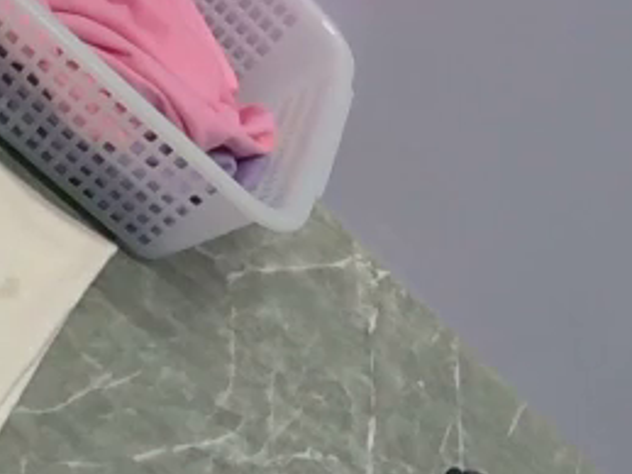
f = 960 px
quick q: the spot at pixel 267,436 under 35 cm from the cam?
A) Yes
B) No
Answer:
B)
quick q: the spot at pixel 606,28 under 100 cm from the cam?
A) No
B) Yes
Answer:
B)
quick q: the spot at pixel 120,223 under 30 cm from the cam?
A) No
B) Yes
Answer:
A)
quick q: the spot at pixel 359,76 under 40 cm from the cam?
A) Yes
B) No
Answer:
B)
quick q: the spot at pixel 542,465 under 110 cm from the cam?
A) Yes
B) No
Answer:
A)
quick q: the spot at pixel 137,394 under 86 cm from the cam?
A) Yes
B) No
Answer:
A)
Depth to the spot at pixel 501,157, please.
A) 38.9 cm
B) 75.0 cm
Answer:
B)
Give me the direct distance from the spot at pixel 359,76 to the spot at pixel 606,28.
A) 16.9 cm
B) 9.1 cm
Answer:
A)
